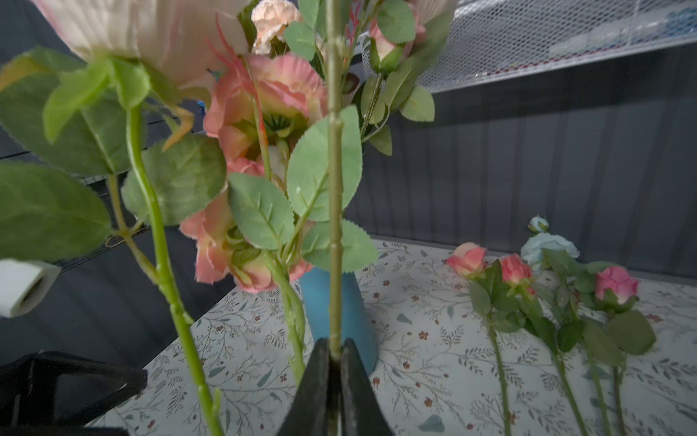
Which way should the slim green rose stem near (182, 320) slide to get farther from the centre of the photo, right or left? left
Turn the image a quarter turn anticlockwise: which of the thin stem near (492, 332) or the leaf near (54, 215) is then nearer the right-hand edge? the thin stem
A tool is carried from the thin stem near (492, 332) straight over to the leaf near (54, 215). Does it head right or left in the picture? left
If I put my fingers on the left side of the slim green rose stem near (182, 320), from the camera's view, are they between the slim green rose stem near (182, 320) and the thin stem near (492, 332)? no
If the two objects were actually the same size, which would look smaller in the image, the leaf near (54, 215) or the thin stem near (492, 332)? the thin stem
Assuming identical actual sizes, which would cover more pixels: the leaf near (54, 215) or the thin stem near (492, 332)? the leaf
